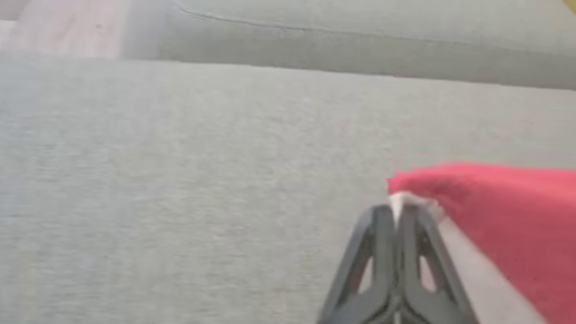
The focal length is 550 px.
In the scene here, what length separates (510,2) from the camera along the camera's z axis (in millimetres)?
626

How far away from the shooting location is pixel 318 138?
318 mm

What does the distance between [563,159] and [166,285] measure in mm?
246

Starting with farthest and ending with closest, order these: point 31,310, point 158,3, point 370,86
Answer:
point 158,3 > point 370,86 > point 31,310

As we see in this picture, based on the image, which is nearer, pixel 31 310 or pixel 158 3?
pixel 31 310

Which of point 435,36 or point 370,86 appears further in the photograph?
point 435,36

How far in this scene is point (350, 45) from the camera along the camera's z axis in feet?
1.811

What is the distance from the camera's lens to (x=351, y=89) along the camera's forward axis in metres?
0.384

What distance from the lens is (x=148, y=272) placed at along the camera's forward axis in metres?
0.231

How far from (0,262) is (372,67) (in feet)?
1.328

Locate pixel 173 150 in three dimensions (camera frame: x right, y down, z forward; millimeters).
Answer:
(-58, -6, 298)

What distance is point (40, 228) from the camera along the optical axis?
0.813 feet

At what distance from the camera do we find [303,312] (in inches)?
8.63

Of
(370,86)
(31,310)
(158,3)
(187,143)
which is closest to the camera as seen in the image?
(31,310)

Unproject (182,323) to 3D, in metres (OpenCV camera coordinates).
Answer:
(-0.039, 0.061, 0.213)

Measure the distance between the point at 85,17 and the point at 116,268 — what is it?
1.102 m

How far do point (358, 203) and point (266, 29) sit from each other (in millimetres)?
312

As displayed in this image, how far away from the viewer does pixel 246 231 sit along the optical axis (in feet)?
0.827

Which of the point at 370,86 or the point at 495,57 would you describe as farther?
the point at 495,57

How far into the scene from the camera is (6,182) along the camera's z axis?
0.271 metres

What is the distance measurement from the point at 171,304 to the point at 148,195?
66mm

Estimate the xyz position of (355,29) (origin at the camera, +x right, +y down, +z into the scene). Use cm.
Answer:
(7.0, -13.5, 55.5)

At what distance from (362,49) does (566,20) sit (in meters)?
0.310
